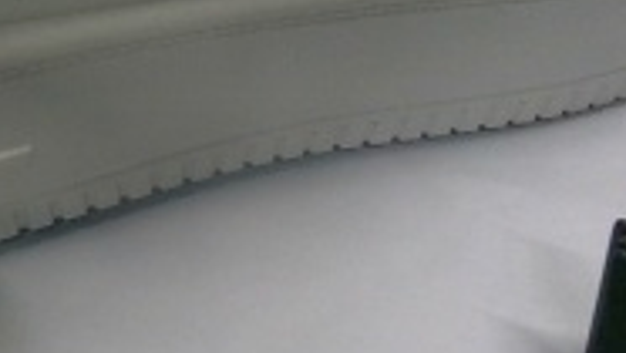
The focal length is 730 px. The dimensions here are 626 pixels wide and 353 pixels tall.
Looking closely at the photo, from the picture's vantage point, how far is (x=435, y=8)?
0.337ft

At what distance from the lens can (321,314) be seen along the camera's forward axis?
0.106 metres

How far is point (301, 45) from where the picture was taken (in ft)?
0.318

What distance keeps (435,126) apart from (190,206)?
41 millimetres

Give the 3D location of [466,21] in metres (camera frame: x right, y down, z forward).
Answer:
(0.020, -0.021, 0.108)

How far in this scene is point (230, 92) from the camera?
0.098 m

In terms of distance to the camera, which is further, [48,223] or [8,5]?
[48,223]

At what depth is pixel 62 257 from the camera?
0.104 metres

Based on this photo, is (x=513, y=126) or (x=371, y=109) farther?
(x=513, y=126)

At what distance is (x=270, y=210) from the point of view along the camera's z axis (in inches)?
4.58

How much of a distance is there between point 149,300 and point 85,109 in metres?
0.031

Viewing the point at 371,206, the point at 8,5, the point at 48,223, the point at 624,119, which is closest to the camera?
the point at 8,5

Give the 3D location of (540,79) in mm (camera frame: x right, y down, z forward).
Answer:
(35, -15, 125)

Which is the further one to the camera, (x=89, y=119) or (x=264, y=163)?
(x=264, y=163)

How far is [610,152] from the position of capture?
136mm

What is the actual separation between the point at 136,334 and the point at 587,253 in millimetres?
70

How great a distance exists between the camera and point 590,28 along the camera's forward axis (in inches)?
4.75

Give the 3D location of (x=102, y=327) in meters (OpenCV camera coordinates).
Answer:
(-0.029, 0.021, 0.098)

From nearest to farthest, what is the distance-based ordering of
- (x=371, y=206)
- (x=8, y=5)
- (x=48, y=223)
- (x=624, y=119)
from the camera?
(x=8, y=5)
(x=48, y=223)
(x=371, y=206)
(x=624, y=119)

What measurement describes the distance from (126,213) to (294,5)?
0.139 feet

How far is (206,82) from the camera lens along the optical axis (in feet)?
0.310

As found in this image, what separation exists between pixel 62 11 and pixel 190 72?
0.066 feet
